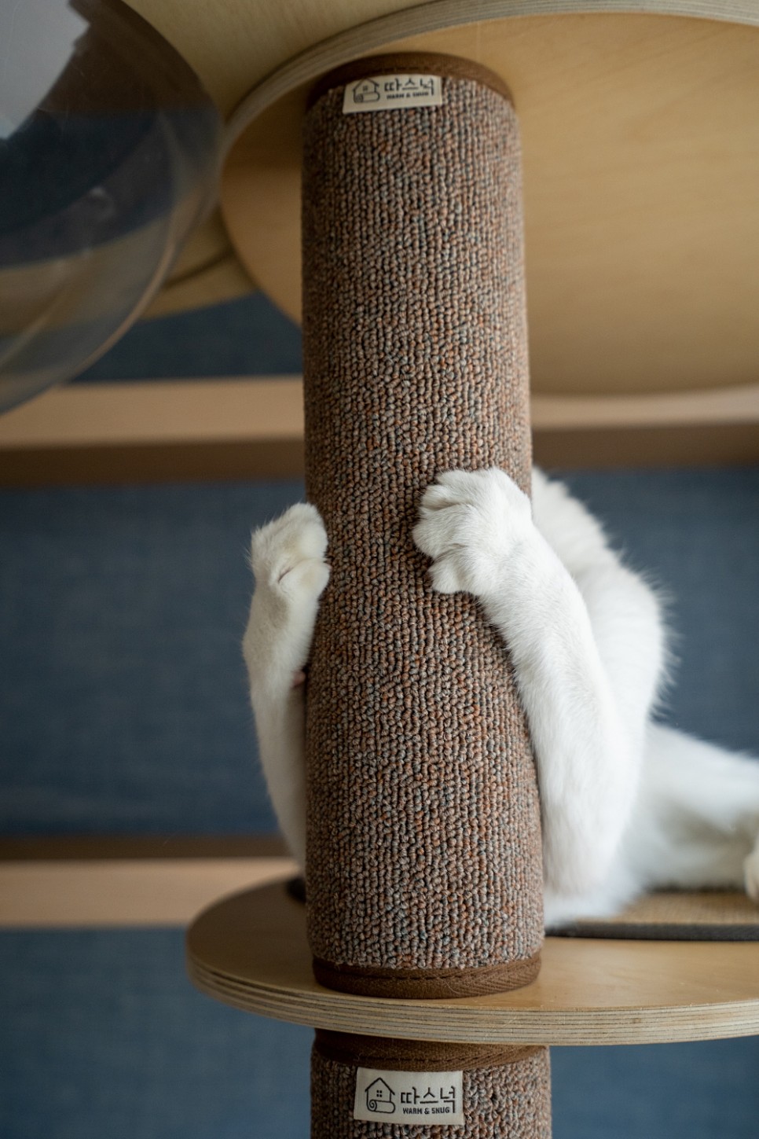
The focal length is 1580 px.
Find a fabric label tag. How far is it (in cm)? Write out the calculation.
Location: (408, 1097)
Opposite edges: (357, 1095), (462, 1100)
Size in pixels = sqrt((462 - 357)^2 + (1100 - 1095)^2) = 105 px
Actual size ≈ 4.2 cm
Distance from the camera = focal length * actual size / size in pixels = 1580 * 4.2 / 105 = 63.2 cm
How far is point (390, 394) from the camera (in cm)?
64.8
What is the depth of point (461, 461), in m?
0.65
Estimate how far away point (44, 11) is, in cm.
62.1
